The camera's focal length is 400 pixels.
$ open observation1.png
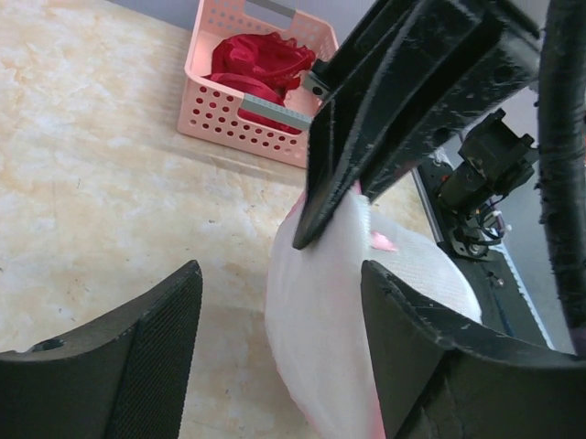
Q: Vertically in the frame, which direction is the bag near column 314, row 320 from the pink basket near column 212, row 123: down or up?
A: Down
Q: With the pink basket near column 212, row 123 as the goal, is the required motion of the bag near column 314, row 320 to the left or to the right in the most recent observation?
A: Left
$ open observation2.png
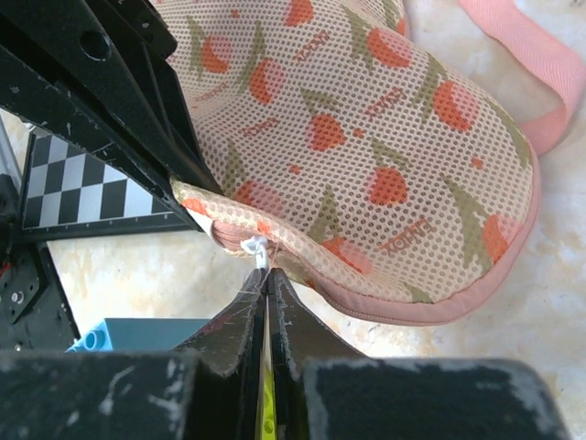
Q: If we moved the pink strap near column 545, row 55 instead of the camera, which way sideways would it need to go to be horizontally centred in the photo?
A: Left
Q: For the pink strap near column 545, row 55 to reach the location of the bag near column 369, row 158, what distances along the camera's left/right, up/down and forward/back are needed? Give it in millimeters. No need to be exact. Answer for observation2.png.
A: 105 mm left, 62 mm down, 33 mm back
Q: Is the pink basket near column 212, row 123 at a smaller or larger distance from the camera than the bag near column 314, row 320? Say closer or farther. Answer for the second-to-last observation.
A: Farther
